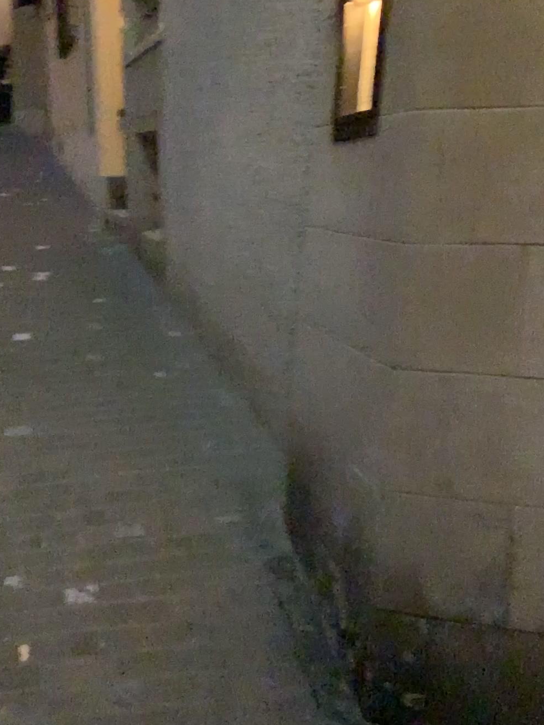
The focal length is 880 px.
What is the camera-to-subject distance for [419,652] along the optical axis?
2.18 metres

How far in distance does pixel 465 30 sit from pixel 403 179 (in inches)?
14.0

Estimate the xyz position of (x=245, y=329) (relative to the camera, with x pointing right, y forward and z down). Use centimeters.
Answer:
(-12, 385, -15)

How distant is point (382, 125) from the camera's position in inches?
82.1

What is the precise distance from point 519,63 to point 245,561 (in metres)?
1.69

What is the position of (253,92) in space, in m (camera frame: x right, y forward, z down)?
(-0.07, 3.47, -1.06)

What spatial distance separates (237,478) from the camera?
3.32 meters

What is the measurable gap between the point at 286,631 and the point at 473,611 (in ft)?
2.01

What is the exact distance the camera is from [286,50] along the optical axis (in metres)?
3.10

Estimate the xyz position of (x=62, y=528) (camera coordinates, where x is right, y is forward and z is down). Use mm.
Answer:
(-694, 2949, 549)

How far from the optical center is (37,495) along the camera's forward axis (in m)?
3.15

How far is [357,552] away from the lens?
7.87 feet

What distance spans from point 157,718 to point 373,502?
0.74m

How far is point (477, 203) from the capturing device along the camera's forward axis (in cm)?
201

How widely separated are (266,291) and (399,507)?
1.49 m

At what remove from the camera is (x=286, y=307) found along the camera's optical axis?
3.16 metres

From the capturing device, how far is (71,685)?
2233 millimetres

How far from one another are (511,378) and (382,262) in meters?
0.41
